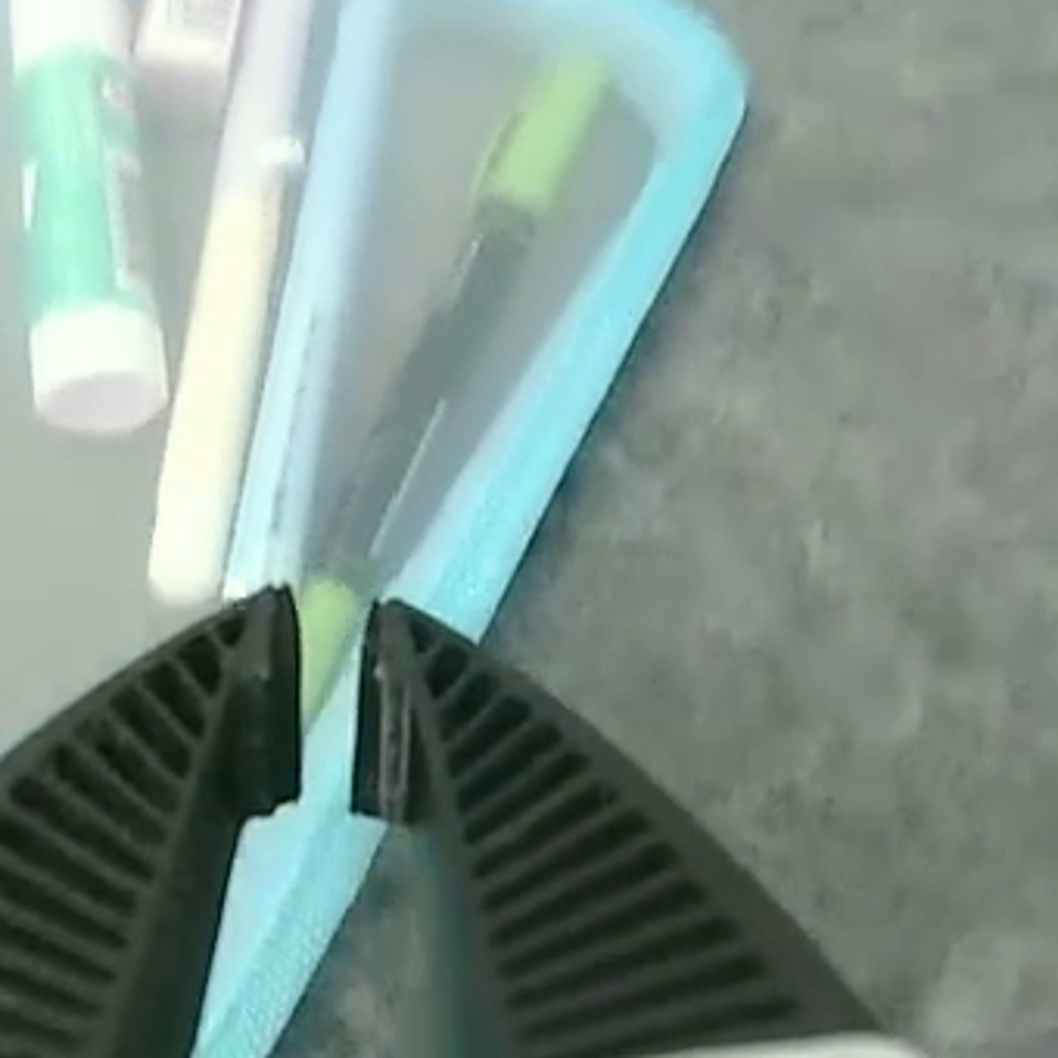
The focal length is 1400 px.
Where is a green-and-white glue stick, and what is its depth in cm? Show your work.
Location: (94, 318)
Endpoints: (21, 200), (142, 187)
Apparent span = √((142 − 21)² + (200 − 187)²) = 122 px
True span ≈ 2.0 cm
Depth = focal length × true span / apparent span = 1400 × 2.0 / 122 = 23.0 cm
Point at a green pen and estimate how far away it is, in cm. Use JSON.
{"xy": [530, 160], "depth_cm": 26.2}
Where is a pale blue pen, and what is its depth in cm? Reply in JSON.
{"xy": [275, 505], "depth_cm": 22.3}
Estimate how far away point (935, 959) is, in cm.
20.5
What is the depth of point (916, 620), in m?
0.23
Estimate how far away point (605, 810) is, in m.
0.10
